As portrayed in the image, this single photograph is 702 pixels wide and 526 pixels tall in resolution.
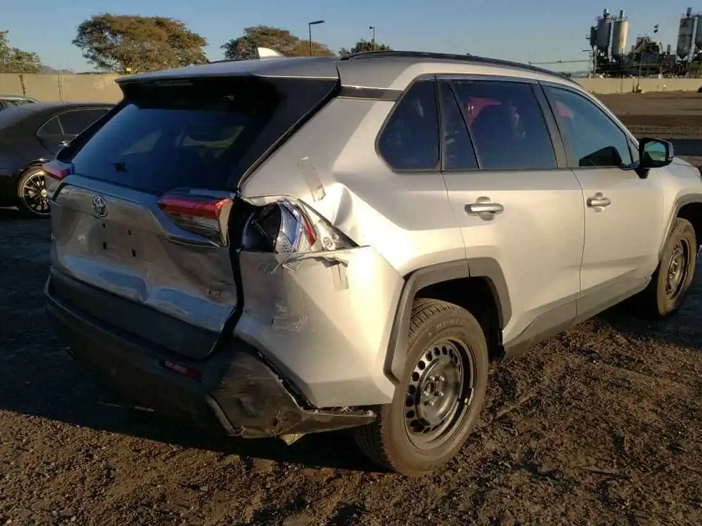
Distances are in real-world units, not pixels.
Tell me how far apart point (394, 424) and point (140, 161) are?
1.59 metres

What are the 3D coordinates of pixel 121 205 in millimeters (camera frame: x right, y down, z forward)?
(-957, -239, 2634)

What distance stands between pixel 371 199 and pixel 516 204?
1021mm

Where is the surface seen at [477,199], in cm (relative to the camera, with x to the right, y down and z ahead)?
(60, -30, 298)

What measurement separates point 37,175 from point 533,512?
8026mm

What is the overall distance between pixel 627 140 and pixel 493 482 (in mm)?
2744

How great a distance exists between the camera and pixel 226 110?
2.63m

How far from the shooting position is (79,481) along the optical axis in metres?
2.88

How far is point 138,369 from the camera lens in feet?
8.32

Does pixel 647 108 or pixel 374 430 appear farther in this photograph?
pixel 647 108

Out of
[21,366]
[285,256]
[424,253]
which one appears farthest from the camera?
[21,366]

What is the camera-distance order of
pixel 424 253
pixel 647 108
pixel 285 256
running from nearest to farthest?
pixel 285 256 < pixel 424 253 < pixel 647 108

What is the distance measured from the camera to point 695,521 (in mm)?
2599

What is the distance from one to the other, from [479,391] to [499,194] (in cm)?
99

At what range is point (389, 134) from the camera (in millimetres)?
2739

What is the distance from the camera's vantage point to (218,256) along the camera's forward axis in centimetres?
234

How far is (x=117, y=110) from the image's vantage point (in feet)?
10.7

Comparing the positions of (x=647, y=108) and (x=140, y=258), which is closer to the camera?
(x=140, y=258)

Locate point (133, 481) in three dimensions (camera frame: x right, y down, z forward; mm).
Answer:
(-998, 1004, 2882)

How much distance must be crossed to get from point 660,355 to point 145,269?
3537 mm

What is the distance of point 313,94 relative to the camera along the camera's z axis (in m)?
2.54

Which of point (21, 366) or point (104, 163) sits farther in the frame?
point (21, 366)

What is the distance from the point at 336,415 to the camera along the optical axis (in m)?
2.46
